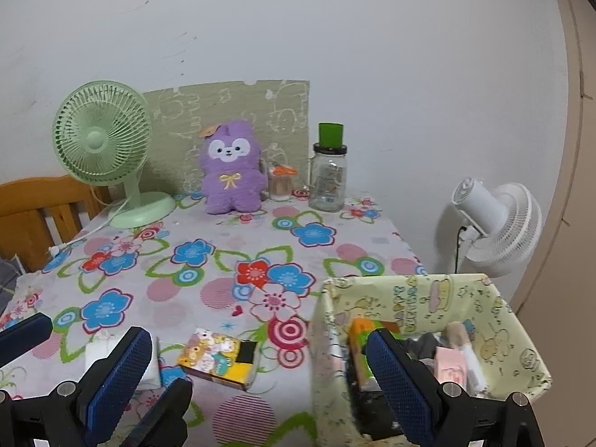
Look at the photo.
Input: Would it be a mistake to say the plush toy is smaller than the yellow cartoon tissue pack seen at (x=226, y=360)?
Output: yes
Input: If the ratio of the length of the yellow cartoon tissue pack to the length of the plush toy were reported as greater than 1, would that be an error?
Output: yes
